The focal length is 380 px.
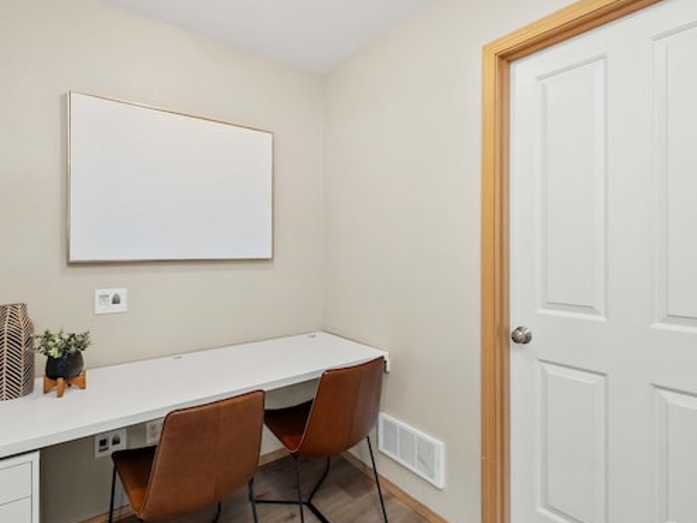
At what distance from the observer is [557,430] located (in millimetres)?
1453

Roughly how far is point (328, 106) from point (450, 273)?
1424 millimetres

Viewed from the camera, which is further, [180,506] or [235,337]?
[235,337]

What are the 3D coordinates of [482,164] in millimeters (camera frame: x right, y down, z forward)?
(544, -396, 1568)

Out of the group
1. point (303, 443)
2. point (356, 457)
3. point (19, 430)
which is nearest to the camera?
point (19, 430)

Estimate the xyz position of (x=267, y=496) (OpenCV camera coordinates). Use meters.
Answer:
(-0.42, 1.20, 1.97)

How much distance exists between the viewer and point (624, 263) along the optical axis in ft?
4.18

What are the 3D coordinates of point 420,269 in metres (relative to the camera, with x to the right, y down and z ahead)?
(0.35, 0.04, 1.87)

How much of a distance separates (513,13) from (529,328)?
4.01ft

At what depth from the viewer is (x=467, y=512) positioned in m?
1.67

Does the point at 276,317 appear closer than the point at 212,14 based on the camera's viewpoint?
No

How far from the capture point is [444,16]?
1729 millimetres

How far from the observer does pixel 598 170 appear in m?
1.32

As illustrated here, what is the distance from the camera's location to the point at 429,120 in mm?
1809

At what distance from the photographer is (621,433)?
130cm

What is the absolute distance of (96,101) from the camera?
5.47ft

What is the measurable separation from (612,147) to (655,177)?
0.16 metres

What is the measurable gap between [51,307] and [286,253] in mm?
1202

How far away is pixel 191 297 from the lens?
6.57 feet

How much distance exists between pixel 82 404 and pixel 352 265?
1449 mm

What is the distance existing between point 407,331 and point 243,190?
119cm

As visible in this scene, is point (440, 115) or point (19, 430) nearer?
point (19, 430)

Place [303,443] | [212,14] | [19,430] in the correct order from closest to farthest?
[19,430] < [303,443] < [212,14]
